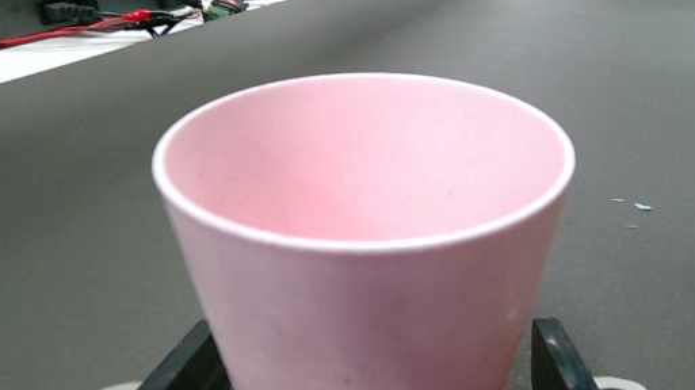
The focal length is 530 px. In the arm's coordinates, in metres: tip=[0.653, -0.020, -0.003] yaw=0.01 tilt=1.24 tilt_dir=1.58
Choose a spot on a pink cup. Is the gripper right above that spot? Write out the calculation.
Pink cup: pixel (365, 218)
Going straight down, the gripper lands at: (383, 355)
Offset right in the picture: about -0.003 m
Offset up in the picture: about -0.004 m
Picture right, in the arm's axes = (cos(yaw), sin(yaw)) = (cos(0.01), sin(0.01)) = (1.000, 0.010)
Picture up, in the arm's axes = (-sin(yaw), cos(yaw)) = (-0.010, 1.000)
Move = offset right * picture right + offset up * picture up = -0.003 * (1.000, 0.010) + (-0.004) * (-0.010, 1.000) = (-0.003, -0.004) m
Target = tip + move = (0.653, -0.020) + (-0.003, -0.004) = (0.650, -0.024) m
Distance to move = sqrt((-0.003)^2 + (-0.004)^2) = 0.005 m
Lined up (within 0.02 m)? 0.005 < 0.02, so yes
